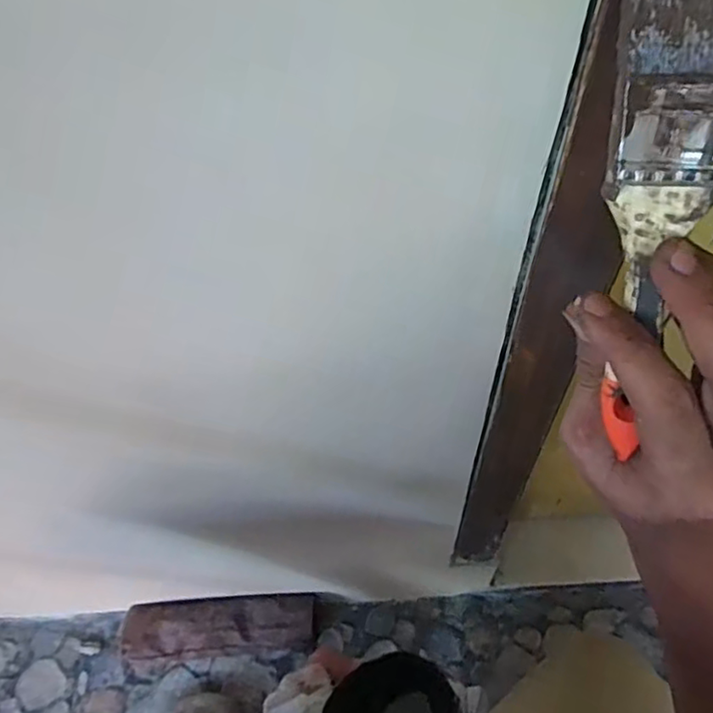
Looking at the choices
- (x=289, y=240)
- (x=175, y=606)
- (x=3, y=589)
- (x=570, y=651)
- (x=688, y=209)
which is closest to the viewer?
(x=688, y=209)

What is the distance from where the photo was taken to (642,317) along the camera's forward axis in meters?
0.207

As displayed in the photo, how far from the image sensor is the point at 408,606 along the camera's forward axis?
2.622 ft

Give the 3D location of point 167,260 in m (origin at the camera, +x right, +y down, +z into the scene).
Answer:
(-0.141, -0.075, 0.510)

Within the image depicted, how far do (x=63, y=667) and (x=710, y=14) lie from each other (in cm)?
89.0

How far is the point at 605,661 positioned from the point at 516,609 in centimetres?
19.0

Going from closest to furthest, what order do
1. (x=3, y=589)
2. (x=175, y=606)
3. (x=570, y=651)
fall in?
(x=570, y=651), (x=175, y=606), (x=3, y=589)

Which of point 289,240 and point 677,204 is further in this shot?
point 289,240

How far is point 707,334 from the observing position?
0.188m

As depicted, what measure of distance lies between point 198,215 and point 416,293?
0.193 m

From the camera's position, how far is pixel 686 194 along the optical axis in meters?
0.187

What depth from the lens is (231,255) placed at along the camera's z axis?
0.531 m

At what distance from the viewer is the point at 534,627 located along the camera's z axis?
77.5cm

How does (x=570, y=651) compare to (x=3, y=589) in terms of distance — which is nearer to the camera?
(x=570, y=651)

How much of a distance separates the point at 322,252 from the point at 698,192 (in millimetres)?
390

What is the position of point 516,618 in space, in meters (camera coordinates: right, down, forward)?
(0.203, 0.323, 0.785)

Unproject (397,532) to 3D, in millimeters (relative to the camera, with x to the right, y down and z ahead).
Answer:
(43, 166, 611)

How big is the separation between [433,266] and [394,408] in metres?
0.132

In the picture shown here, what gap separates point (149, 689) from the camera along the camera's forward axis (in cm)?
78.0

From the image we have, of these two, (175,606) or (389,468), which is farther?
(175,606)

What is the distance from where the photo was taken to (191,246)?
514mm

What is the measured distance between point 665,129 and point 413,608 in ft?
2.375

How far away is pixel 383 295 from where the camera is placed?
57.1 cm
